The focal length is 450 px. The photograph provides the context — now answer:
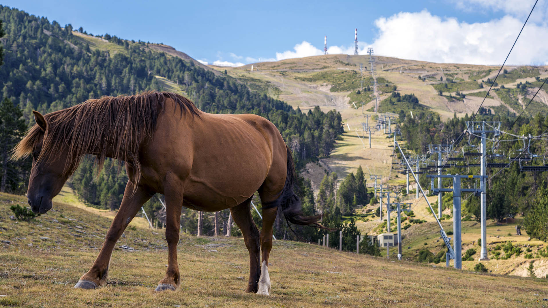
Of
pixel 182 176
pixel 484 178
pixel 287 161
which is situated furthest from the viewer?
pixel 484 178

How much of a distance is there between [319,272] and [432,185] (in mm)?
28495

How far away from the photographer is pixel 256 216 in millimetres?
40355

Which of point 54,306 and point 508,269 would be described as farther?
point 508,269

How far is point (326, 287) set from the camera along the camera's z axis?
9.26 meters

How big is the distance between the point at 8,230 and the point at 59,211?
8.43m

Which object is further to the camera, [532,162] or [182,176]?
[532,162]

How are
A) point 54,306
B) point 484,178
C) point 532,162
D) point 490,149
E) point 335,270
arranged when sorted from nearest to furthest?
point 54,306
point 335,270
point 484,178
point 490,149
point 532,162

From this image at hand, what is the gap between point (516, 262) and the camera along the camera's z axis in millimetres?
43358

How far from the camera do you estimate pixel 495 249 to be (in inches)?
2048

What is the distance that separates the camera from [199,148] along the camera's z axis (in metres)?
6.89

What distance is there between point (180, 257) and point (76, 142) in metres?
9.00

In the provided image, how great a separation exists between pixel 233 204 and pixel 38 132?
3122 millimetres

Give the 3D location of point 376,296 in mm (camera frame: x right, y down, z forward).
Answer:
(1998, 2772, 8675)

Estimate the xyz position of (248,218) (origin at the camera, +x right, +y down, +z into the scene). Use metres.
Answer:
(-0.48, 1.22, 8.44)

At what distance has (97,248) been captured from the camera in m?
14.9

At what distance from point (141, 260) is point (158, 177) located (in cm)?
624

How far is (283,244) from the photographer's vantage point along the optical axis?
26472 millimetres

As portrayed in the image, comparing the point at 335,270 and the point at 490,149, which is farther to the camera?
the point at 490,149

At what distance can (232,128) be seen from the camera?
7604mm

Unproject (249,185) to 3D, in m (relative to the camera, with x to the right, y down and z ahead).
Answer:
(-0.42, 0.53, 7.51)

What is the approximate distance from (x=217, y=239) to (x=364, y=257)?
29.7ft

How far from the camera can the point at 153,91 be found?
7241 millimetres
